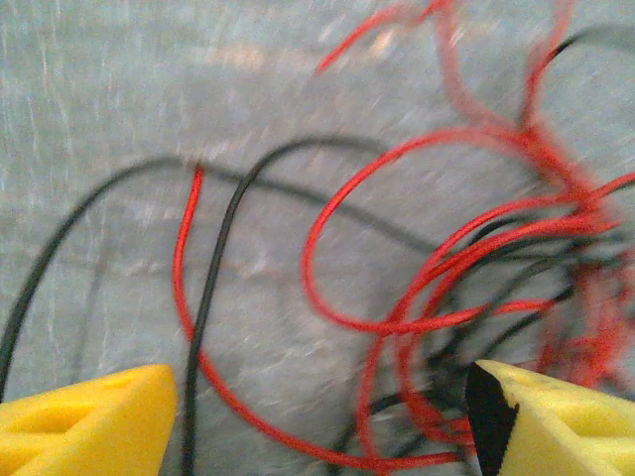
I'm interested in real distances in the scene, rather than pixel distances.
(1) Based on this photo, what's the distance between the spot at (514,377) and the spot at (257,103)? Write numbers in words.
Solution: fourteen centimetres
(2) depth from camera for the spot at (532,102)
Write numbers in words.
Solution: twenty-two centimetres
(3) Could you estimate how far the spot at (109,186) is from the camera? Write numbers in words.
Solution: fourteen centimetres
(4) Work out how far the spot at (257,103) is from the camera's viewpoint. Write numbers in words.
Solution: seventeen centimetres
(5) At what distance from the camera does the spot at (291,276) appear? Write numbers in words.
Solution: fifteen centimetres
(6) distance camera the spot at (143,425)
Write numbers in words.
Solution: eight centimetres
